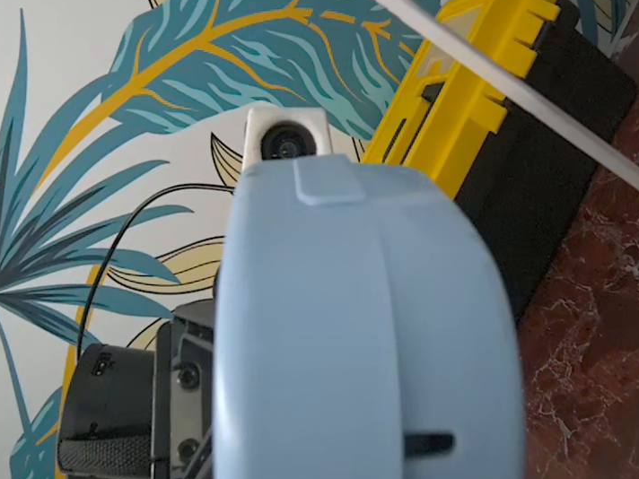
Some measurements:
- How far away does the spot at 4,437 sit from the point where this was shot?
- 66.4 cm
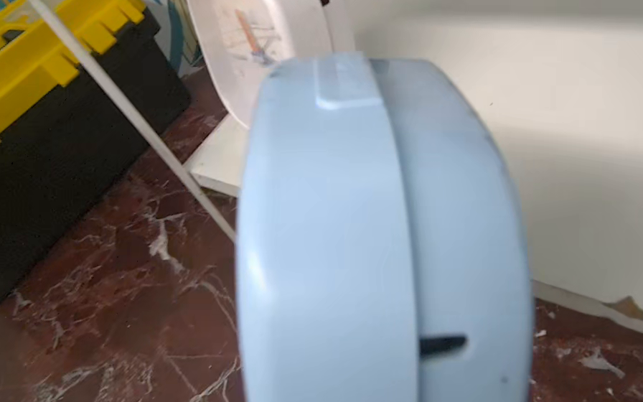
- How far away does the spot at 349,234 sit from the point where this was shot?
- 6.2 cm
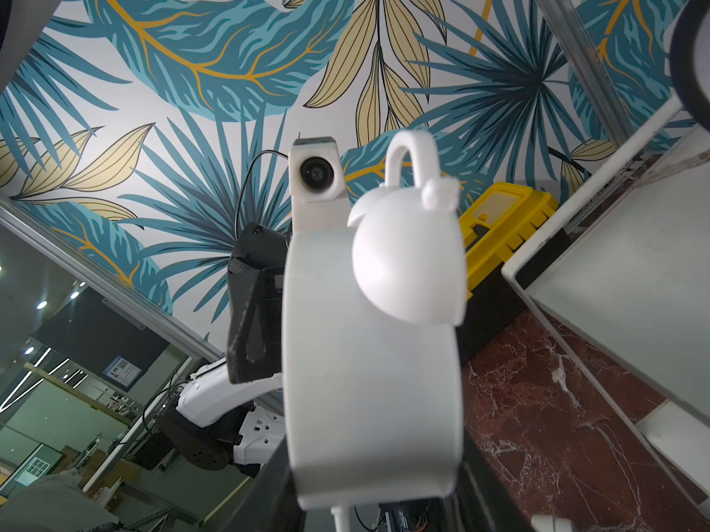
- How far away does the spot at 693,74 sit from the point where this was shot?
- 12.0 cm
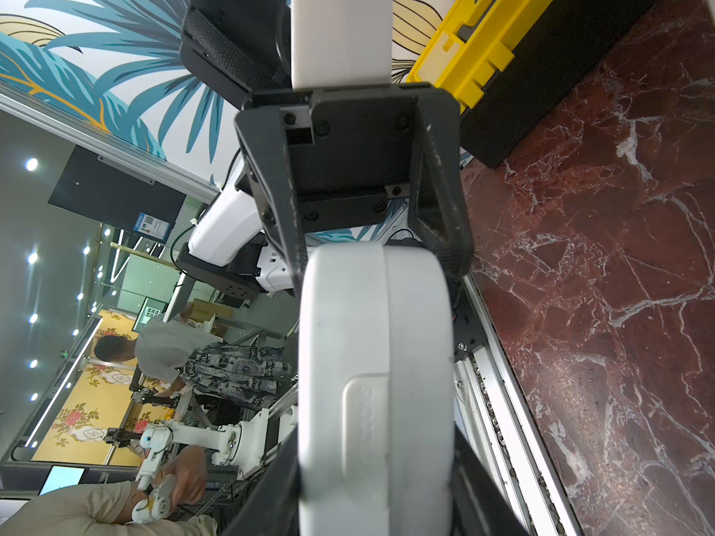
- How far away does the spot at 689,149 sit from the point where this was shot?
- 29.7 cm
